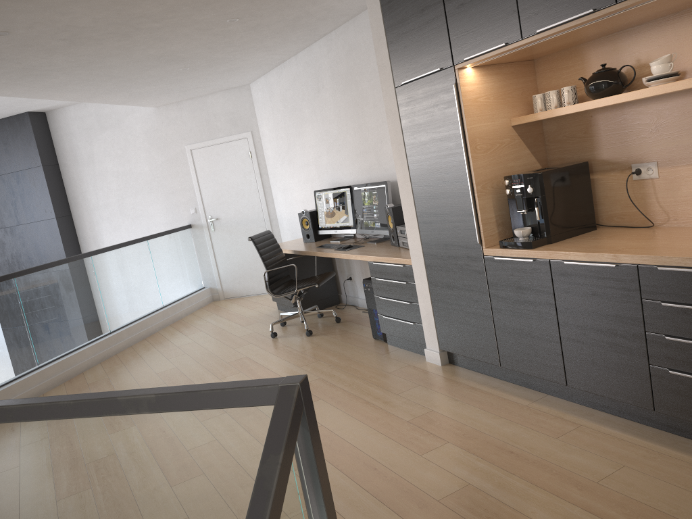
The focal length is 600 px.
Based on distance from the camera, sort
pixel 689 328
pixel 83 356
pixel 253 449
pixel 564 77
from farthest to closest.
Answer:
pixel 83 356, pixel 564 77, pixel 689 328, pixel 253 449

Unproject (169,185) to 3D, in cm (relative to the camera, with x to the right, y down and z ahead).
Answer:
(-239, -100, 814)

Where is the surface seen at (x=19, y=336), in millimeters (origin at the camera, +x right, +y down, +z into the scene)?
(-2887, 678, 5296)

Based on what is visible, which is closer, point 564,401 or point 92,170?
point 564,401

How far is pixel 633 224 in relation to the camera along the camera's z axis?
129 inches

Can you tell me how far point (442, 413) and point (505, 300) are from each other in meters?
0.74

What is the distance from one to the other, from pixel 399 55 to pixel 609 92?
1327 mm

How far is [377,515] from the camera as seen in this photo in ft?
8.32

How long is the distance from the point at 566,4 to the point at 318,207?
12.7 feet

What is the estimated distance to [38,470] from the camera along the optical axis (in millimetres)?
1662

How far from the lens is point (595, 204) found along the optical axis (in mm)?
3457

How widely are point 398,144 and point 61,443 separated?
2.91 m

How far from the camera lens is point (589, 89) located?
120 inches

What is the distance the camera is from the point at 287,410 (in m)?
1.31

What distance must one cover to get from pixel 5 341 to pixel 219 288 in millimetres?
3309

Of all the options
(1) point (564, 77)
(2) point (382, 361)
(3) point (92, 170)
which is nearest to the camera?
(1) point (564, 77)

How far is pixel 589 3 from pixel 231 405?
7.32 feet

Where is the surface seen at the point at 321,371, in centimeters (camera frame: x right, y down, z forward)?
(-19, 84, 451)

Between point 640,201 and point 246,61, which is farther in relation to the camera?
point 246,61

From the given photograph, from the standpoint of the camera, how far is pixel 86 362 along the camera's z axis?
587 centimetres

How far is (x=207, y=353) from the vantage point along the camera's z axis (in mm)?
5621

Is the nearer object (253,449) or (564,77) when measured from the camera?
(253,449)

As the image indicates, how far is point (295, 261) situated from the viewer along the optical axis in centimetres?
636
